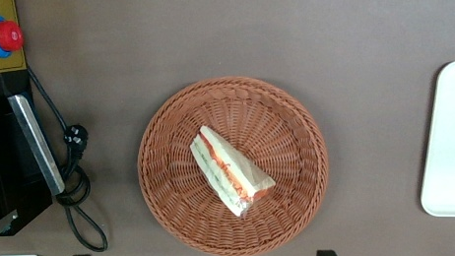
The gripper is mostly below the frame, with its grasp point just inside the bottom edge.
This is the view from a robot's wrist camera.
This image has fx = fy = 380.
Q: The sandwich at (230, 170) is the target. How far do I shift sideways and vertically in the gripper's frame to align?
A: Left: 19 mm, down: 66 mm.
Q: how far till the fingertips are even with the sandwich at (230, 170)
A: 373 mm.
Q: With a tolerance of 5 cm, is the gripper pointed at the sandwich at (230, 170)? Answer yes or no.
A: no
